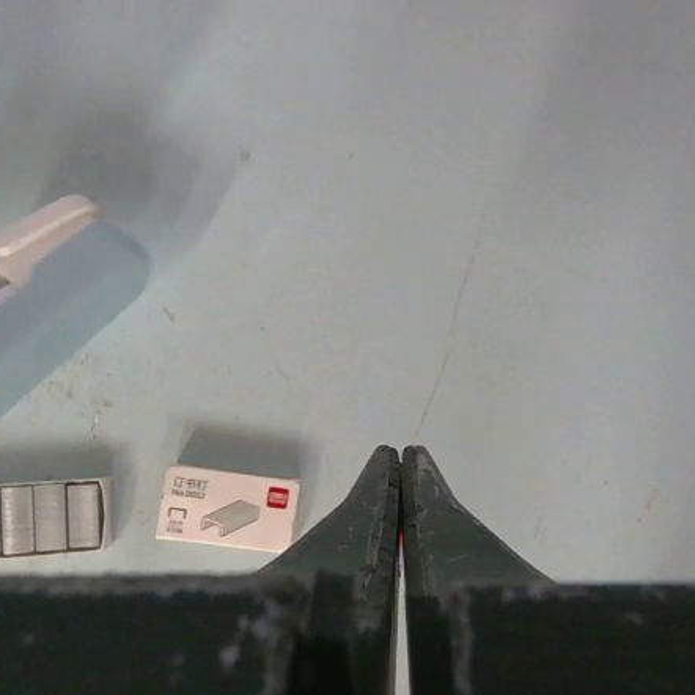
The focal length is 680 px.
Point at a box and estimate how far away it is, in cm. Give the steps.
Position in the image: (227, 510)
Edge pixels: (162, 501), (294, 516)
Size in the image = sqrt((294 - 162)^2 + (516 - 501)^2) = 133 px
Real size: about 5.3 cm
Depth = focal length * real size / size in the image = 680 * 5.3 / 133 = 27.1 cm
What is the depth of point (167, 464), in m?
0.289
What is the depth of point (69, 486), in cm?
27.3
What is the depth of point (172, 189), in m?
0.295
